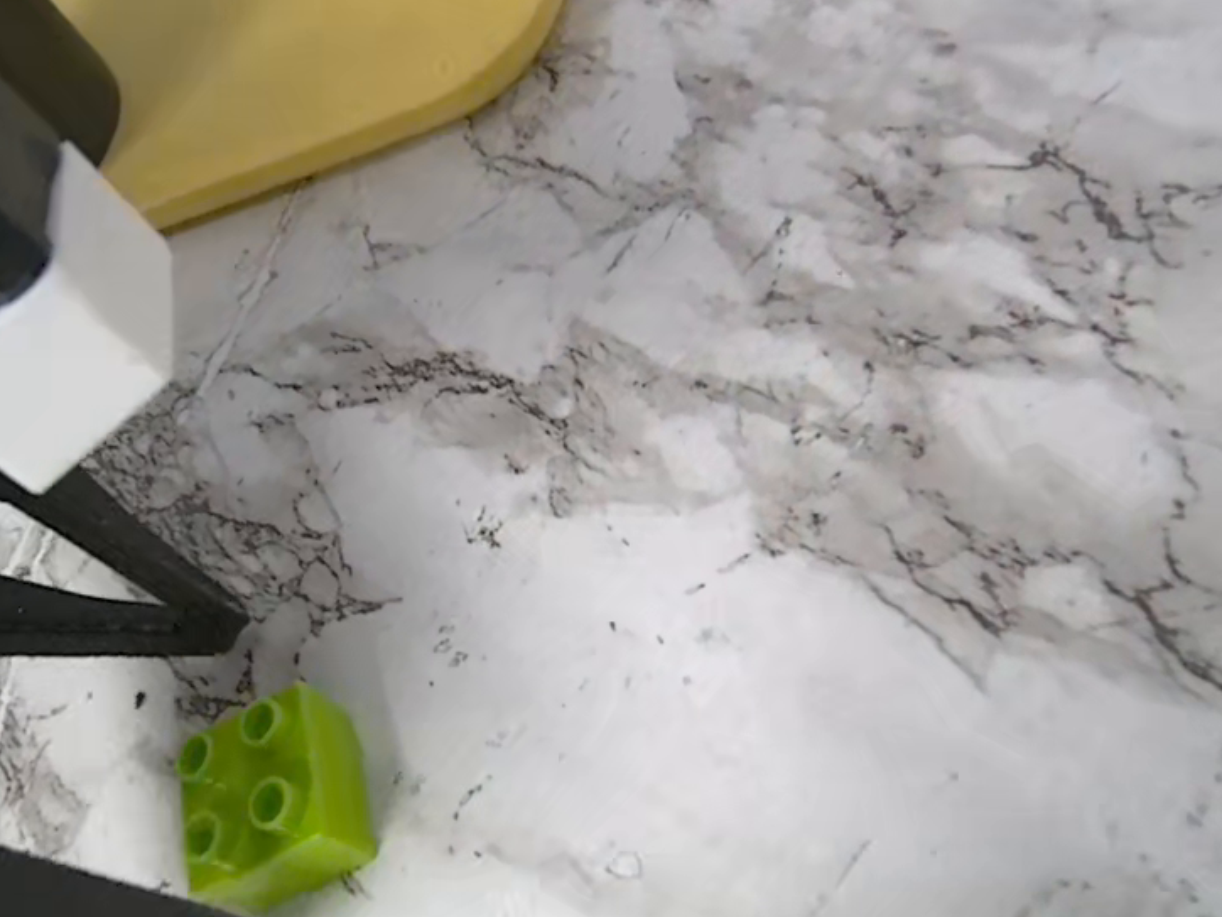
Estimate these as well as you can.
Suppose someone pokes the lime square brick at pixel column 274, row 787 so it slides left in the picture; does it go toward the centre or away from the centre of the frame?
away from the centre
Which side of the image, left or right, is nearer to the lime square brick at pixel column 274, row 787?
left
